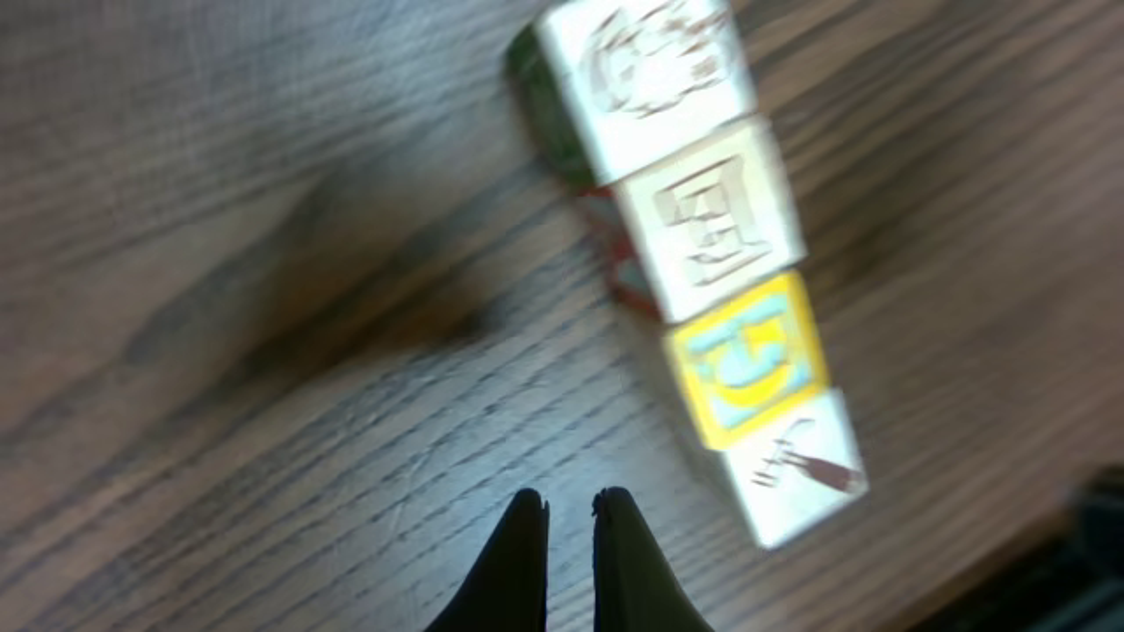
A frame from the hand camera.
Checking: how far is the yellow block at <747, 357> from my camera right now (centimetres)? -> Roughly 12 cm
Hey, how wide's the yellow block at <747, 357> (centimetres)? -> Roughly 3 cm
